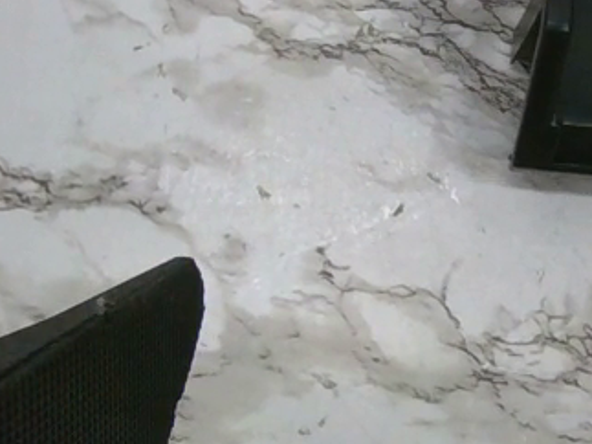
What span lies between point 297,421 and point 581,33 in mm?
199

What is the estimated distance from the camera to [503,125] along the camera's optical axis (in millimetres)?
327

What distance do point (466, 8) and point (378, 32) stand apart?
0.130 feet

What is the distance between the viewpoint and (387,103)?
1.094ft

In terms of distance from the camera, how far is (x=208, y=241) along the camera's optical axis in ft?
1.101

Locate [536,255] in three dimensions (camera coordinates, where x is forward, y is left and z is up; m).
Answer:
(0.320, -0.100, -0.014)

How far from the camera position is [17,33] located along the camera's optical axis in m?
0.353

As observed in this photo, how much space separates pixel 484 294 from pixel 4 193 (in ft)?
0.643

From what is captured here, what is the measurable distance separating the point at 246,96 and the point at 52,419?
0.248 m

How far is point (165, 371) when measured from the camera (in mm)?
139

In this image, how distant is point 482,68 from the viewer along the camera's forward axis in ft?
1.084

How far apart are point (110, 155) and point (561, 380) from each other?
205mm

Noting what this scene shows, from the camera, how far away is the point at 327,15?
1.115ft

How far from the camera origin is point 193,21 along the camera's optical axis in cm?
34.6

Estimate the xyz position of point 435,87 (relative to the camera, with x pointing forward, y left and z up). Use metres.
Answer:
(0.332, -0.059, 0.057)

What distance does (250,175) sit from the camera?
33.7cm

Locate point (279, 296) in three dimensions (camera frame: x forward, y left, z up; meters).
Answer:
(0.330, 0.005, -0.029)

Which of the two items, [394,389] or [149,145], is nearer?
[394,389]

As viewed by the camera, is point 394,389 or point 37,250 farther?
point 37,250
